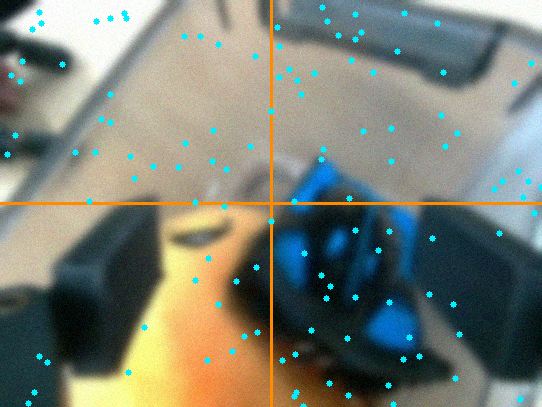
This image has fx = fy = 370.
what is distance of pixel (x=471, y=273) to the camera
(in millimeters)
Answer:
79
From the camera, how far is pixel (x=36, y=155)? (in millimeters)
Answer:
258
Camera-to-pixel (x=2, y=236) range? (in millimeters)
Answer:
126
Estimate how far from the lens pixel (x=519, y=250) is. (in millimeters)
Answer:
73
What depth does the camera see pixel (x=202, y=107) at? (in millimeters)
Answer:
293
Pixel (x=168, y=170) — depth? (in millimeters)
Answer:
275
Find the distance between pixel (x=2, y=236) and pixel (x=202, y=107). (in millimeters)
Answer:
194
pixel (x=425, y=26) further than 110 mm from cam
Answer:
Yep
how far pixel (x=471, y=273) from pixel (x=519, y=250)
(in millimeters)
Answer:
10
